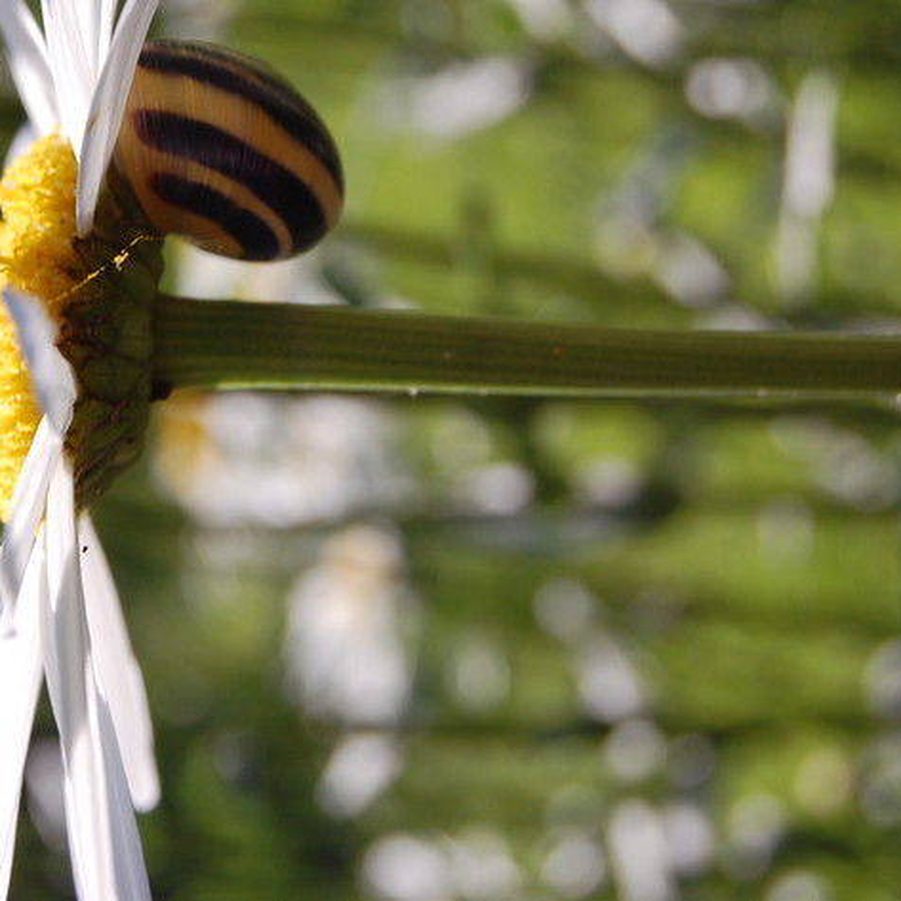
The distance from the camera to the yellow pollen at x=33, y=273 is 0.15m.
